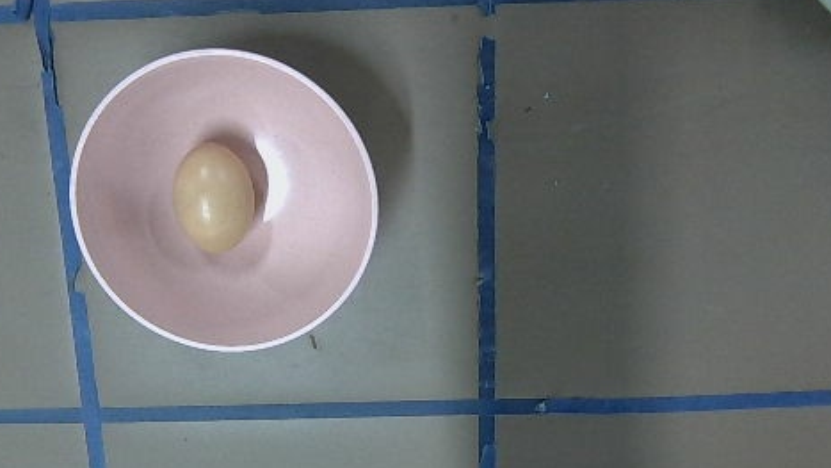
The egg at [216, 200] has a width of 5 centimeters.
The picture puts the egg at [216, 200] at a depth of 43 centimeters.
